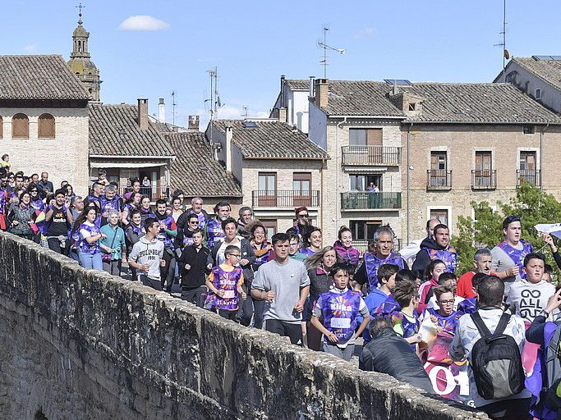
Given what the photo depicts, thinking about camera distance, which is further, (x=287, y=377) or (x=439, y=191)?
(x=439, y=191)

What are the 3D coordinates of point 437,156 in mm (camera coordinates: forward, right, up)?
(52433, 6630, 2270)

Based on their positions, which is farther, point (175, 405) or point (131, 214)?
point (131, 214)

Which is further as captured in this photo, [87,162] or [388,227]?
[87,162]

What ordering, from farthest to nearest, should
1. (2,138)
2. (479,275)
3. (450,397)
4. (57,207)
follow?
(2,138) > (57,207) > (479,275) > (450,397)

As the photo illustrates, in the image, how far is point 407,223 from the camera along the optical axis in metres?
52.0

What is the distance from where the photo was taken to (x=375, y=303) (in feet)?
33.7

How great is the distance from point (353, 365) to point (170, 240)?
10.4 m

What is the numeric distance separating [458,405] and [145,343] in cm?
338

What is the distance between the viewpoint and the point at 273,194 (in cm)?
4994

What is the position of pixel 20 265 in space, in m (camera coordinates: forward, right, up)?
(11.53, -2.47, -0.53)

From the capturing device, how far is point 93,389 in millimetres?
9455

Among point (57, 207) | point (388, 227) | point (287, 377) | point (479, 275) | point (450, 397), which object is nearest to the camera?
point (287, 377)

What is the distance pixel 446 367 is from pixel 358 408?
6.98ft

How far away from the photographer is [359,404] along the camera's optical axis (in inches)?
212

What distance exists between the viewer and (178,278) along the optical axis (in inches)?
590

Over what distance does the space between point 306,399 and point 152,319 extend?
7.77 feet

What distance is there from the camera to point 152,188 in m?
47.6

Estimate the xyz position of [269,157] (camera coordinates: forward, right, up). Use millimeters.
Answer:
(49636, -469, 2108)

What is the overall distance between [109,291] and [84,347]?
810 millimetres

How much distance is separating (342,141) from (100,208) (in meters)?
35.9

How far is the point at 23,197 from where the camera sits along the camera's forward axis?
58.5 ft

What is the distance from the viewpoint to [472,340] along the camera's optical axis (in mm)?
7080
